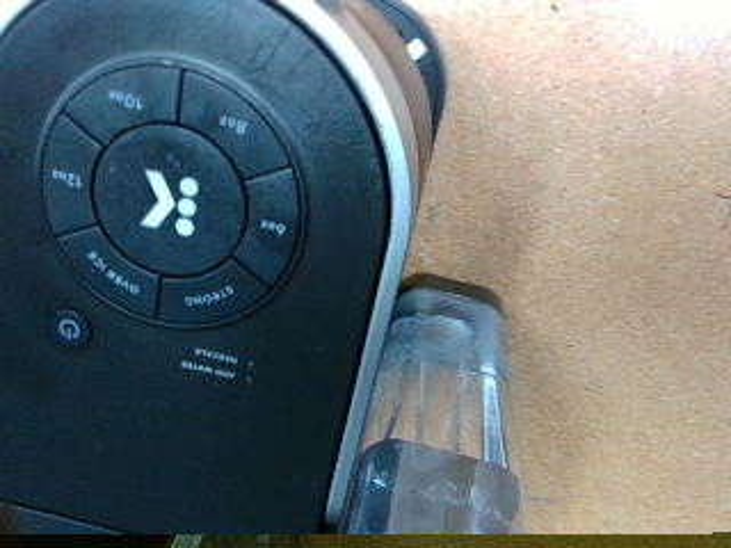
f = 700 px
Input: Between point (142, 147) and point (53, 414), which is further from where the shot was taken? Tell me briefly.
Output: Point (53, 414), I'd say.
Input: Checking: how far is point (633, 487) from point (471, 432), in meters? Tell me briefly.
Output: Just about 0.257 metres.
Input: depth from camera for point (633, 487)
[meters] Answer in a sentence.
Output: The camera is 0.542 metres from point (633, 487).
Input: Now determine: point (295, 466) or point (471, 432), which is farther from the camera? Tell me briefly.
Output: point (471, 432)
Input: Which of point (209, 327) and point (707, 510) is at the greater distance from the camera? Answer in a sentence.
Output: Point (707, 510) is the more distant one.
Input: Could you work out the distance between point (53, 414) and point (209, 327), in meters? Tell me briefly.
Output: Straight line: 0.056 metres.
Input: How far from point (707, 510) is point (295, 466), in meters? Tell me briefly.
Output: Around 0.460 metres.
